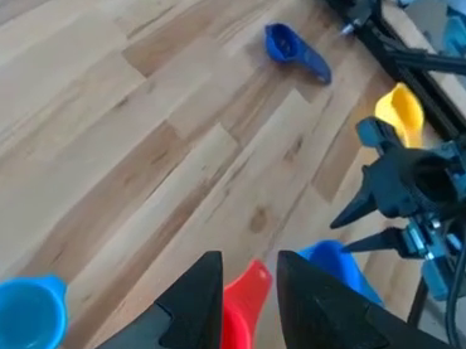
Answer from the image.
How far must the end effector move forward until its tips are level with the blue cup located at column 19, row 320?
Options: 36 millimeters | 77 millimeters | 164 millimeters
164 millimeters
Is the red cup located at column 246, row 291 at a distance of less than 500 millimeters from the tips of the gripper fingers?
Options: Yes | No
Yes
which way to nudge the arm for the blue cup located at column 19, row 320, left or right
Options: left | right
left
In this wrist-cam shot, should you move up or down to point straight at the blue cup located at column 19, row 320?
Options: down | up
down
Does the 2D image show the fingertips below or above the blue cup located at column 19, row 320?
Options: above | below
above
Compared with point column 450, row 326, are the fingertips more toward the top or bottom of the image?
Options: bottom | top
top
